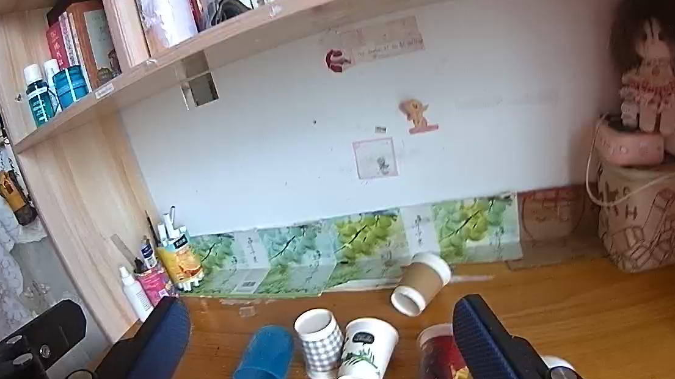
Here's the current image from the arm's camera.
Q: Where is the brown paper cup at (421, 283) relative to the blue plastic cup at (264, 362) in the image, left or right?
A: right
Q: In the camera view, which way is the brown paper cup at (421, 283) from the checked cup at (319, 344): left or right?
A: right
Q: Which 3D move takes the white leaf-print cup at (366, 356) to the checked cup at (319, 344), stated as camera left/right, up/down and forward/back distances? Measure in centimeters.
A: left 5.7 centimeters, up 0.5 centimeters, forward 2.9 centimeters
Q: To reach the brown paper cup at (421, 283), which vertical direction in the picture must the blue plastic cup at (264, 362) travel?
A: up
